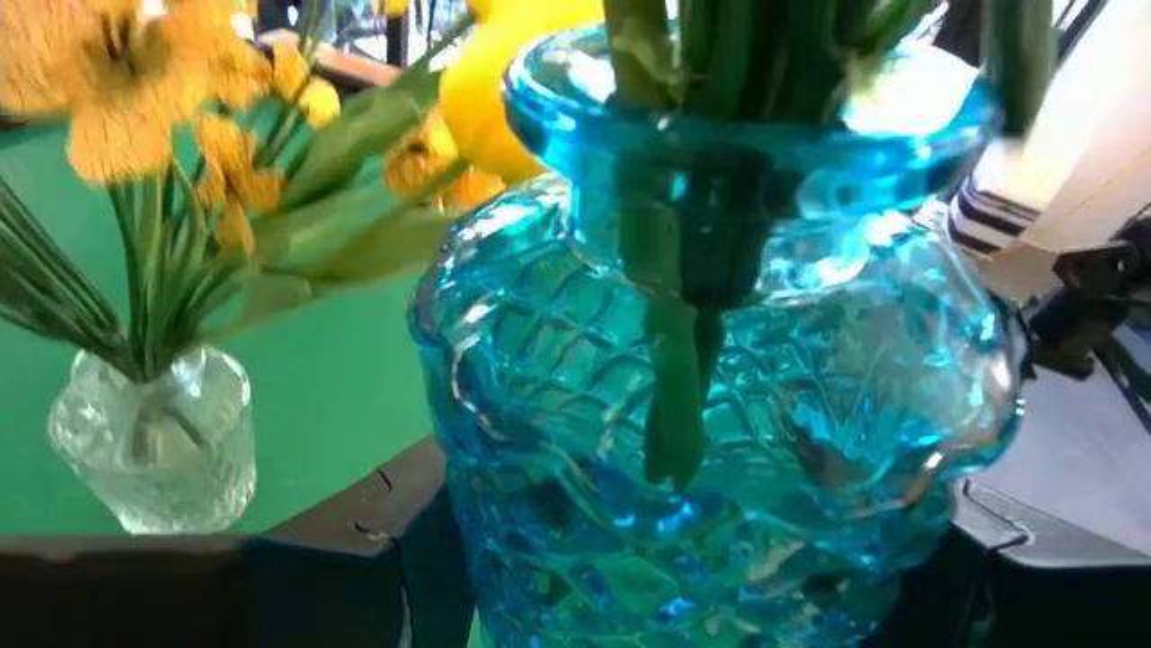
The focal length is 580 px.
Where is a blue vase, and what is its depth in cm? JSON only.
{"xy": [713, 240], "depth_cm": 5.6}
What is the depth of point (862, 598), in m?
0.065
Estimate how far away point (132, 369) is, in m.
0.234
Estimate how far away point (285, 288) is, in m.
0.172
